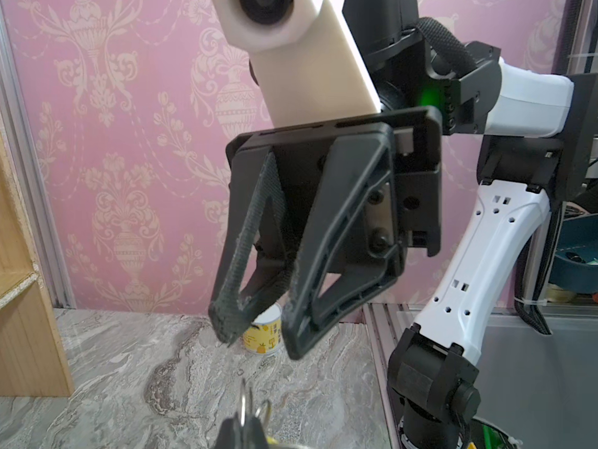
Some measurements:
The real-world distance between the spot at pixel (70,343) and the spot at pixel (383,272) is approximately 71.8 centimetres.
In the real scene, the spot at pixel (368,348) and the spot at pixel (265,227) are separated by 54.5 centimetres, point to point.
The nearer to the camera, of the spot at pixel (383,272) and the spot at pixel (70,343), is the spot at pixel (383,272).
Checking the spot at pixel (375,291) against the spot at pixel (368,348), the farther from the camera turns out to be the spot at pixel (368,348).
